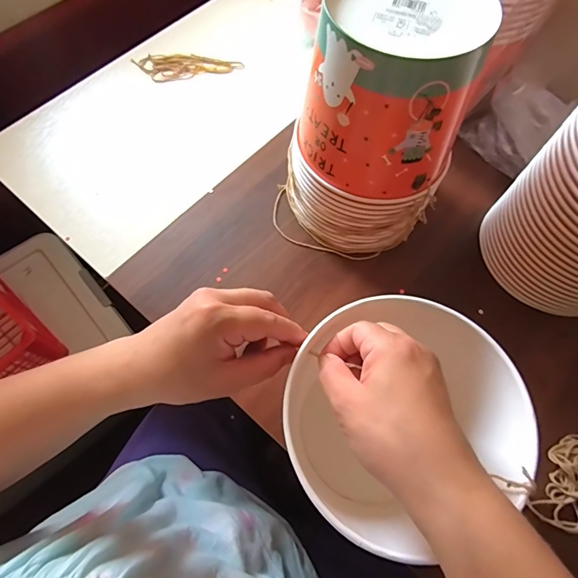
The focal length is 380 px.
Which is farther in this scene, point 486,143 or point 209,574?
point 486,143

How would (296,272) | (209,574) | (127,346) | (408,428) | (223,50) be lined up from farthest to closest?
(223,50) > (296,272) > (209,574) > (127,346) > (408,428)

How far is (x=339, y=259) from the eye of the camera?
44.9 centimetres

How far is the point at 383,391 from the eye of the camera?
0.681 ft

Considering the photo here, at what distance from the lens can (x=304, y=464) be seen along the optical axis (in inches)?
13.81

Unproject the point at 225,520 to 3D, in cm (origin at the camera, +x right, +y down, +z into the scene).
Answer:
(-6.9, 25.1, 41.2)

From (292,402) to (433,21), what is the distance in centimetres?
34.0

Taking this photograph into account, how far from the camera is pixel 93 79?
0.563 metres

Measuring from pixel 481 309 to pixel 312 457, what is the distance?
24.7cm

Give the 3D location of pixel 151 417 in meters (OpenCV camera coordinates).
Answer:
(-0.215, 0.201, 0.592)

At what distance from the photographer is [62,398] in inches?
10.03

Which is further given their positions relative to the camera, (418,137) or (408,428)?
(418,137)

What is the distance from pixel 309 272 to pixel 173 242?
0.167m

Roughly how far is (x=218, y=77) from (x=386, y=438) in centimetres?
58.1

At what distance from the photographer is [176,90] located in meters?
0.571

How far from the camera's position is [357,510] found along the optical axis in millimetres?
332

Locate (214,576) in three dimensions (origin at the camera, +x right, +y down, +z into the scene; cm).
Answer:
(-6.5, 25.1, 33.2)

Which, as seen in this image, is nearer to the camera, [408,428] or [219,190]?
[408,428]

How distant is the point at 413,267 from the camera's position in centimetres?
44.9

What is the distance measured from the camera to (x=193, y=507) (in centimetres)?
41.8

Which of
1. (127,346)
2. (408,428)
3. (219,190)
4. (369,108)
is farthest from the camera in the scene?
(219,190)

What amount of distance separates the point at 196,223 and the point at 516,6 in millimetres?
390

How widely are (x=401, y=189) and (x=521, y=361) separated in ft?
0.748
